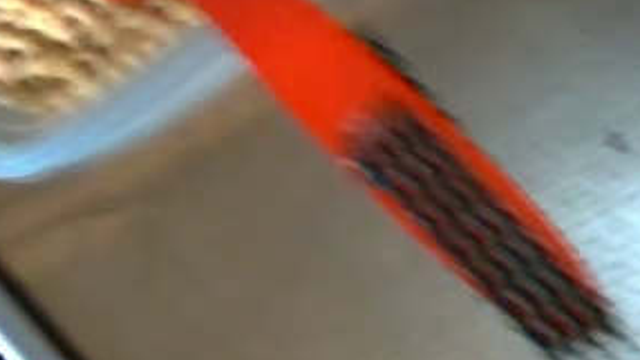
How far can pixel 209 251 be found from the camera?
26.6cm

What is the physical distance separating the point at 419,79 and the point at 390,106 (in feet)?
0.295

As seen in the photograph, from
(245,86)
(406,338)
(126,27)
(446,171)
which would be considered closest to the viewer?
(446,171)

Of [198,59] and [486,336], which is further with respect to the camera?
[486,336]

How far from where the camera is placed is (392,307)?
0.241 meters

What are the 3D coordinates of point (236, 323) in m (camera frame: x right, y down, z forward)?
(-0.031, 0.053, 0.277)

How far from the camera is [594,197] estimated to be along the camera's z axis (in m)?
0.192

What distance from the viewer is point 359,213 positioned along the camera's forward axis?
0.228 m

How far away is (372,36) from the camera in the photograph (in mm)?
198

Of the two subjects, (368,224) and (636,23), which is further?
(368,224)

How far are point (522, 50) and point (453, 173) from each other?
8.3 cm

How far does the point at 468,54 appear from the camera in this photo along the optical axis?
0.617 ft

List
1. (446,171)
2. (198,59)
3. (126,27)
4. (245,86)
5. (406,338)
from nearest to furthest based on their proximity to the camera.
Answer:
(446,171)
(198,59)
(126,27)
(245,86)
(406,338)

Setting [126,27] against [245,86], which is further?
[245,86]

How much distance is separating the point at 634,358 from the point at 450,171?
0.134m

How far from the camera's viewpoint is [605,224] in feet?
0.638

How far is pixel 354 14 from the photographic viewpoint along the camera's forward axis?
19.7 cm

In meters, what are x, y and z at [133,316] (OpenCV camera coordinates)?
(-0.075, 0.055, 0.303)

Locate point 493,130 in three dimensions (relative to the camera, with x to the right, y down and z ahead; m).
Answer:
(0.047, -0.014, 0.195)

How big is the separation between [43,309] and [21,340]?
1.6 centimetres

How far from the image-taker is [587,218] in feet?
0.642

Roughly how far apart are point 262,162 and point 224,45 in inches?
3.86

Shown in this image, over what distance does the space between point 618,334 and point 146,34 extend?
155 mm
